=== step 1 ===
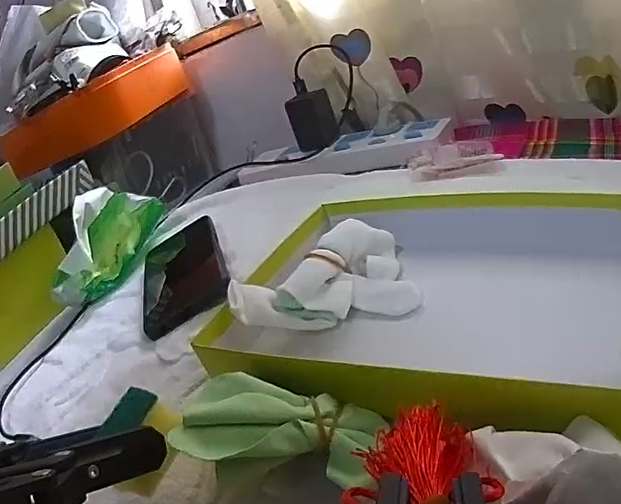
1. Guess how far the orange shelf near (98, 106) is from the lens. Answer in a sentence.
The depth is 562 mm.
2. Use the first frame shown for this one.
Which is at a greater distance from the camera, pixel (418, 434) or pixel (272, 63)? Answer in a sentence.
The farther one is pixel (272, 63).
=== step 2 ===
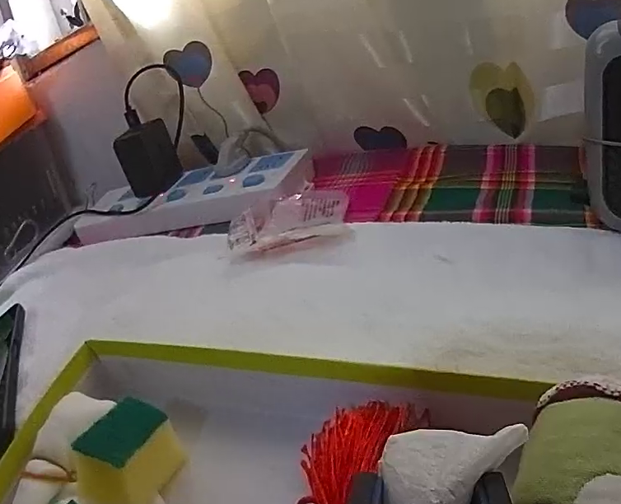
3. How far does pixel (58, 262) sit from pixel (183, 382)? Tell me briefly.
286 mm or so.
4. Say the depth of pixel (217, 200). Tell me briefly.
Estimated at 415 mm.
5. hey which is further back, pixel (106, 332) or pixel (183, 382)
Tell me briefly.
Pixel (106, 332), by depth.
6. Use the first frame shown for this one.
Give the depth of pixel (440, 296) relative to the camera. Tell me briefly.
About 265 mm from the camera.
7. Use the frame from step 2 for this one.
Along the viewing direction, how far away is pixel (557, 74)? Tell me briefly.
Somewhere near 345 mm.
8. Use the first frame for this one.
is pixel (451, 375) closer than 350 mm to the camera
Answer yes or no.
yes
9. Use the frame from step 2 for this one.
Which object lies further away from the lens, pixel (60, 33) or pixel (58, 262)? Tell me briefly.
Pixel (60, 33), by depth.
